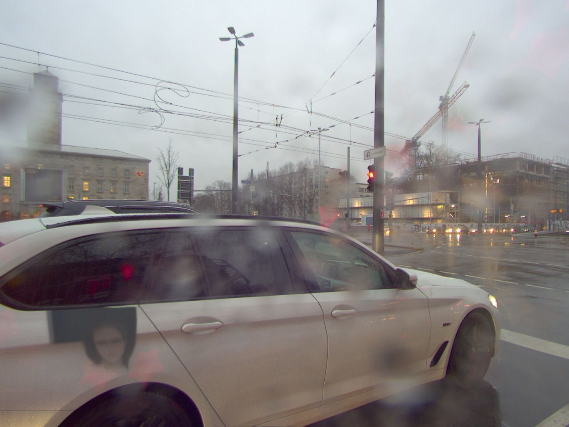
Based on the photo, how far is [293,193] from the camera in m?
53.7

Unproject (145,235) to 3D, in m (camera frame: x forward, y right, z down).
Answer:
(1.95, -0.79, 0.12)

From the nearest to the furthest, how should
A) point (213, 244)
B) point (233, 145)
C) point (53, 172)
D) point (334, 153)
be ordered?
point (213, 244), point (334, 153), point (233, 145), point (53, 172)

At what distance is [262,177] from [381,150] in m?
10.6

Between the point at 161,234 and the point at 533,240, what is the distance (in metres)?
45.4

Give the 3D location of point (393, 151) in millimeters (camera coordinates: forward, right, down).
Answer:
(14508, 4439, -2433)

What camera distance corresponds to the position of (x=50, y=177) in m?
46.0

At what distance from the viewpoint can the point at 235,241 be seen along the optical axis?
7.34 ft

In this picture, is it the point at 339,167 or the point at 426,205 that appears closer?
the point at 339,167

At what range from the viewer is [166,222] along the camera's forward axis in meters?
2.01

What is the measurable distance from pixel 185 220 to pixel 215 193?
28cm

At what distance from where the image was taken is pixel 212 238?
2145 millimetres

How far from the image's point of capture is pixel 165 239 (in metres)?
2.03

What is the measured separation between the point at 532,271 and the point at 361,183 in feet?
22.9

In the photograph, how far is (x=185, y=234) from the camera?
2075 mm

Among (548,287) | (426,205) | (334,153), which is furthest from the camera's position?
(426,205)

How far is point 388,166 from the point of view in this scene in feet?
48.0

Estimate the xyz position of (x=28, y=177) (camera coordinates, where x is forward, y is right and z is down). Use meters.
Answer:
(44.75, -33.58, -4.53)

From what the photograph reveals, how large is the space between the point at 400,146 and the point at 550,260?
6348mm

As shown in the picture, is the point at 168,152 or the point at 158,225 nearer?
the point at 158,225

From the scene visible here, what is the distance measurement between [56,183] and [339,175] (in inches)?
1790

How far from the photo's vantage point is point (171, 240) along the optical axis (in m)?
2.07
